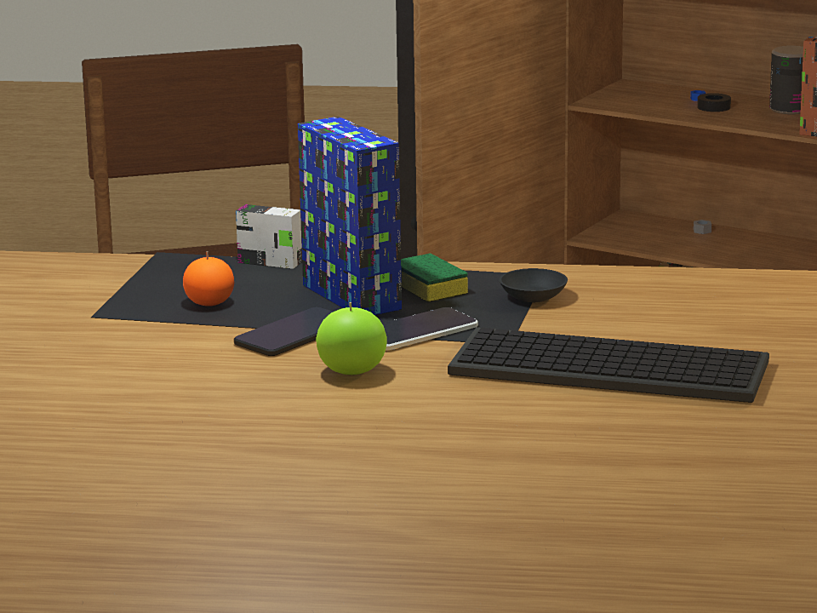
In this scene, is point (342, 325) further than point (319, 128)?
No

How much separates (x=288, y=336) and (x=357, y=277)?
128 millimetres

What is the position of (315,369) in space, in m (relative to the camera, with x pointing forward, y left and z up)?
(2.705, 0.110, -0.074)

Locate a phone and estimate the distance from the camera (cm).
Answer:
[284,333], 279.4 cm

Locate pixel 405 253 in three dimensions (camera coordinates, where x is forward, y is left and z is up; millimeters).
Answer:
(5137, 7, 120)

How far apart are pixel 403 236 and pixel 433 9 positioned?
4.431 ft

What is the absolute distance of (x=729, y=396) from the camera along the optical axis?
2.586 m

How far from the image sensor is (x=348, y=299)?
288.0 cm

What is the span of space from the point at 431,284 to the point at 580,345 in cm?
27.2

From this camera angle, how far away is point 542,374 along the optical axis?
2.642 m

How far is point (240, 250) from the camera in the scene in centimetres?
306.5

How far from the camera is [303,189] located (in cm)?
292.8

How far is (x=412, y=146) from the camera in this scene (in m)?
5.049

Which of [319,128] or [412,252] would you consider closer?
[319,128]

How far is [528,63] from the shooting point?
4055 mm

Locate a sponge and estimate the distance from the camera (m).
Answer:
[432, 277], 2.914 m

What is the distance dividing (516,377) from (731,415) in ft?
0.852

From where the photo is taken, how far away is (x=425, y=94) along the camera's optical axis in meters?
3.847

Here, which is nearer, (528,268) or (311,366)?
(311,366)
